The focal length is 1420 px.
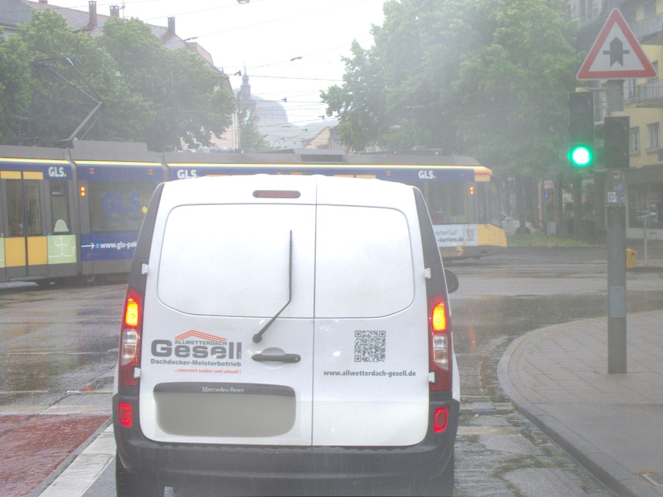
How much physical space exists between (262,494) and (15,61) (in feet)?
249

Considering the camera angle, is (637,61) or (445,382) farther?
(637,61)

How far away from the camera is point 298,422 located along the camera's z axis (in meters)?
6.83

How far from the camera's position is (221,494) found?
22.2ft

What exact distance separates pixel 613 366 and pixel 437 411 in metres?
8.63

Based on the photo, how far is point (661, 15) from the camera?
11742 mm

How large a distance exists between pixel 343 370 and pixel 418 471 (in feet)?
1.96

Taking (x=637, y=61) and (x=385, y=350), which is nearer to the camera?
(x=385, y=350)

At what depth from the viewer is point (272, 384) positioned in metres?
6.83

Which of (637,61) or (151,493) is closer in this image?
(151,493)

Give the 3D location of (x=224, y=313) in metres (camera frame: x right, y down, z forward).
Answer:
(-0.52, 0.31, 6.86)

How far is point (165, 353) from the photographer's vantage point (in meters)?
6.83

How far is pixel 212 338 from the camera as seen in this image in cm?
686

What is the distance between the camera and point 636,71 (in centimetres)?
1469

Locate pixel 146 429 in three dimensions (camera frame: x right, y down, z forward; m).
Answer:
(-0.88, 0.86, 6.78)

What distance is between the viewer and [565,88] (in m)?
63.0

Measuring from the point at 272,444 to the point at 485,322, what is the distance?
1180 millimetres

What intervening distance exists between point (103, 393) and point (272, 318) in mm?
892

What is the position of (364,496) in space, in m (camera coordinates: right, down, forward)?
(0.16, 1.19, 6.83)

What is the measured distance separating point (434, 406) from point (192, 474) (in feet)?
3.95

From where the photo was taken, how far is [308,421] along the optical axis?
682cm
